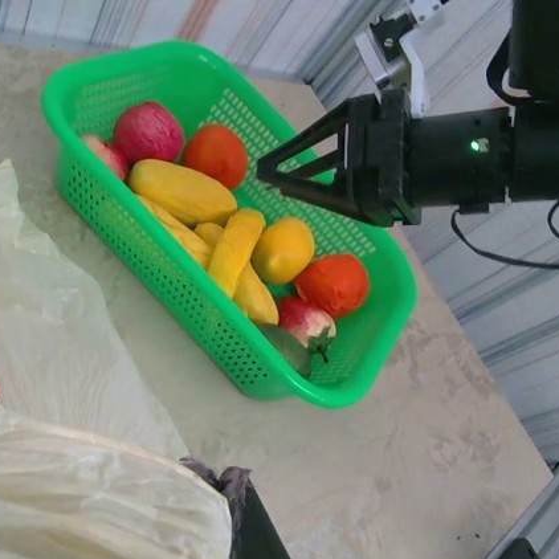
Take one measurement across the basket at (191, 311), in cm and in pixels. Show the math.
Physical span ≈ 37.7 cm
Edges: (84, 60), (375, 377)
Apparent span = sqrt((375 - 84)^2 + (377 - 60)^2) = 430 px
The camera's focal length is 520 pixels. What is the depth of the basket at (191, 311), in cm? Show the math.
Distance = focal length * physical span / apparent span = 520 * 37.7 / 430 = 45.6 cm
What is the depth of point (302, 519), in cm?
45.8
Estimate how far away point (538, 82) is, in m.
0.270
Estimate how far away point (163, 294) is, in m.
0.470
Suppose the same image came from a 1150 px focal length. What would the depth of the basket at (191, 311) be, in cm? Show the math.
Distance = focal length * physical span / apparent span = 1150 * 37.7 / 430 = 100.8 cm
